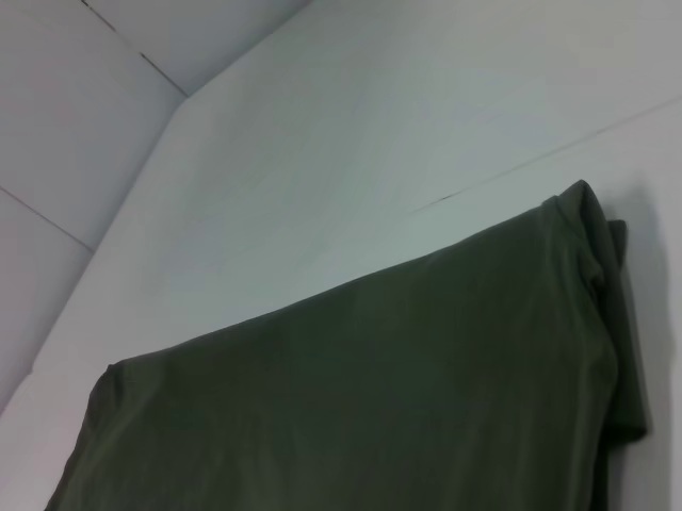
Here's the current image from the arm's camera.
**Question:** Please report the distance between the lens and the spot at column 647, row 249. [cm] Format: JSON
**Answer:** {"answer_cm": 31.6}

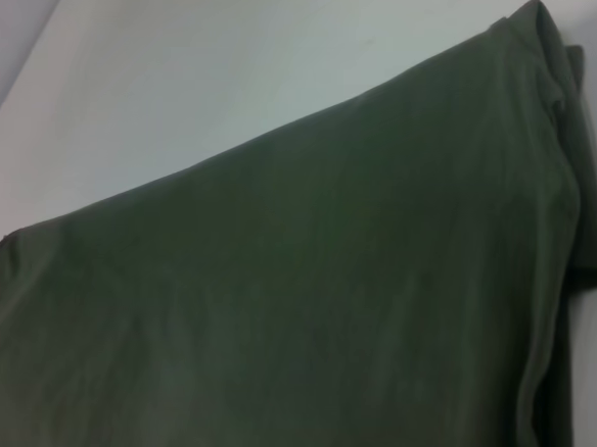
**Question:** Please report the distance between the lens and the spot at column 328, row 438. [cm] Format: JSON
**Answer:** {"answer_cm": 25.7}

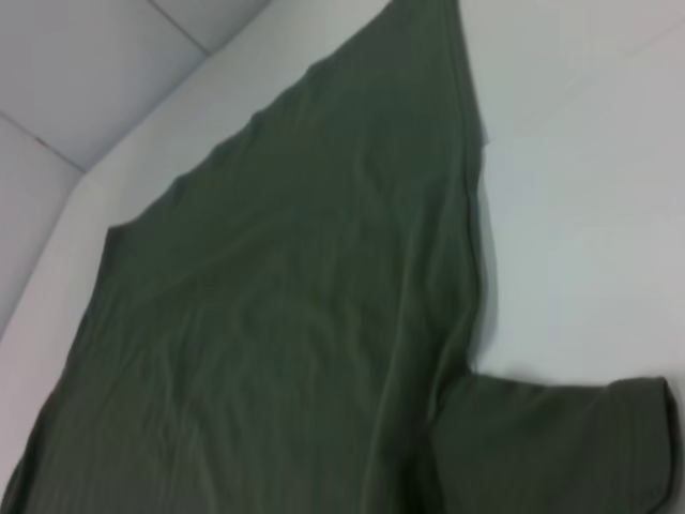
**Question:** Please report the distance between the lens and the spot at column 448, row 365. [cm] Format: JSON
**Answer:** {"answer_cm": 29.6}

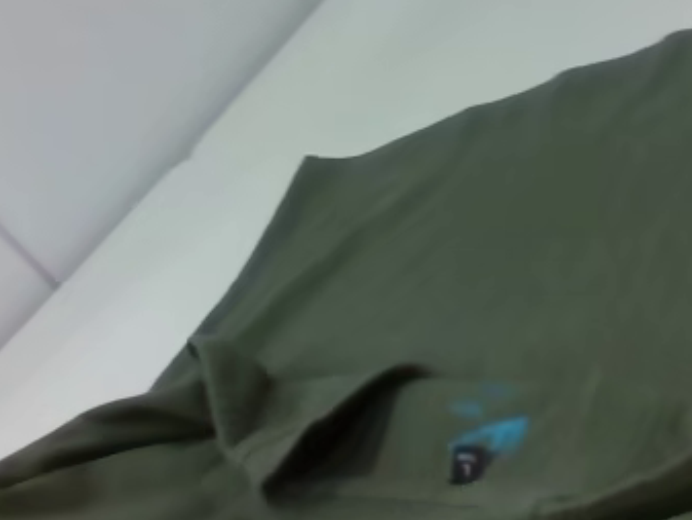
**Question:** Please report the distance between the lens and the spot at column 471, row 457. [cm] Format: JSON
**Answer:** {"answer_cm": 44.7}

